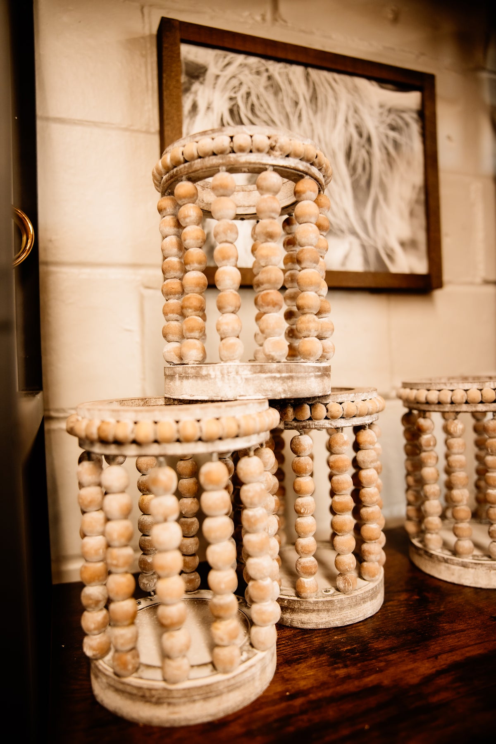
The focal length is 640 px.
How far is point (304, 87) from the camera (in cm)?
84.1
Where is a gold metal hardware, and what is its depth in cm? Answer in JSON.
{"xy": [25, 234], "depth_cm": 66.6}
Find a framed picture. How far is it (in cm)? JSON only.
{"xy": [344, 129], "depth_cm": 87.1}
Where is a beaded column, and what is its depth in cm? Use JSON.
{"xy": [120, 568], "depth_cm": 50.2}
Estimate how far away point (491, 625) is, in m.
0.613
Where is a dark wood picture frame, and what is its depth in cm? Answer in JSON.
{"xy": [324, 63], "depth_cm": 84.7}
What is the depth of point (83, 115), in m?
0.755
